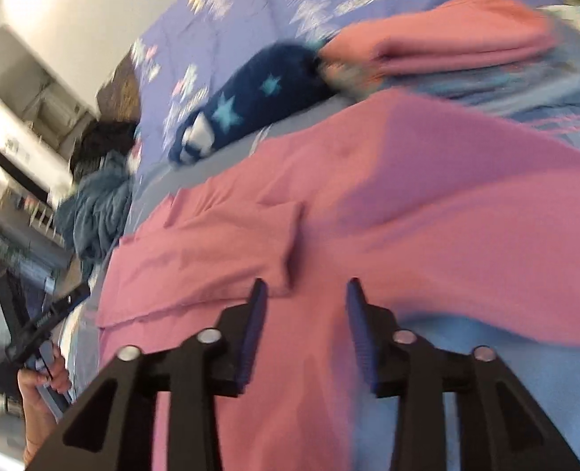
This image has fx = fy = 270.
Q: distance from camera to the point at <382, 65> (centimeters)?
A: around 14.1 cm
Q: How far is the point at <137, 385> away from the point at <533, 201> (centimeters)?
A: around 20.0 cm
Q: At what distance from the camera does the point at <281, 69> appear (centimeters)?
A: around 30.0 cm
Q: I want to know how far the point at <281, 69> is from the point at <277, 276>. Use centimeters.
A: around 26.2 cm
